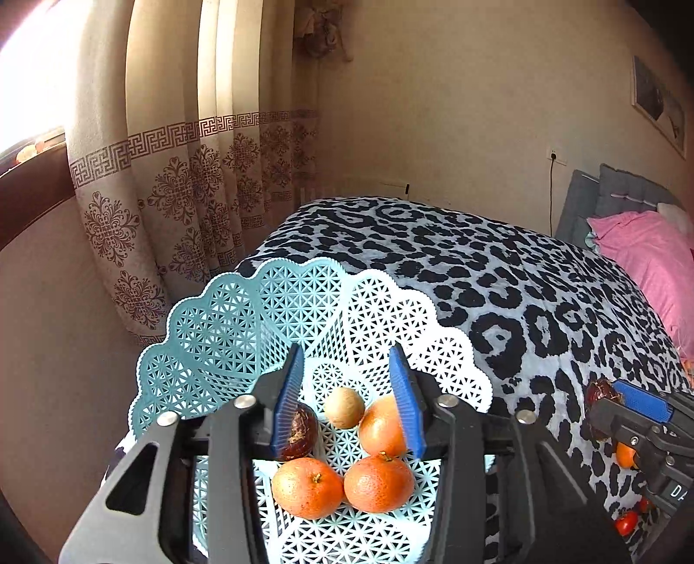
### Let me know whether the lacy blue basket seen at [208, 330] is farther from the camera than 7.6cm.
Yes

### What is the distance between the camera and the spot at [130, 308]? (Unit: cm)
41.9

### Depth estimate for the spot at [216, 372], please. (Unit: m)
0.166

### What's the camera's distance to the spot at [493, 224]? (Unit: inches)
16.7

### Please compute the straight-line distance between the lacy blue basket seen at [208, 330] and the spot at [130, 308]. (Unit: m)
0.427

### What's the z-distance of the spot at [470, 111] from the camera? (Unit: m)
1.153

